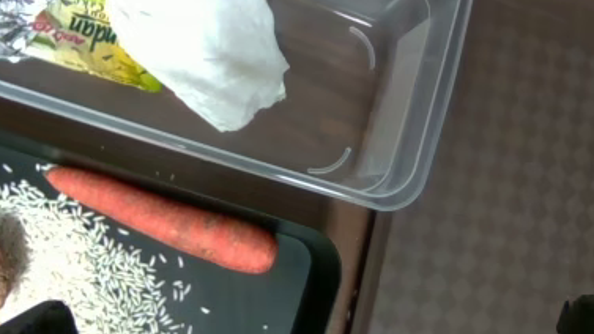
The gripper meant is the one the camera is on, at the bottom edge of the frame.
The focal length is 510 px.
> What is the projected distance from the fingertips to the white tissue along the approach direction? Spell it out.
Two hundred twenty-one millimetres
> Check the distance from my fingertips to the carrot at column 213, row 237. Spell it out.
One hundred ninety-eight millimetres
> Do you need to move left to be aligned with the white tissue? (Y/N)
Y
